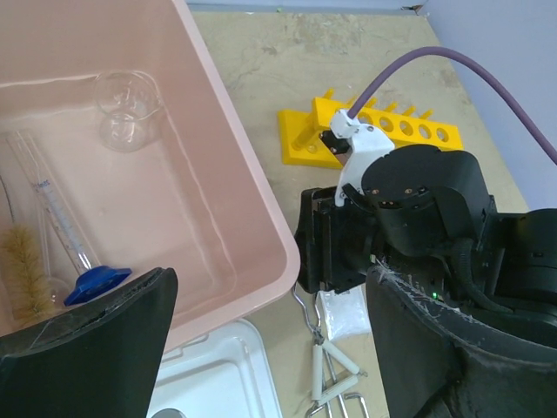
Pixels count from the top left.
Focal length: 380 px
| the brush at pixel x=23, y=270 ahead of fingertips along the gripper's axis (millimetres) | 85 |
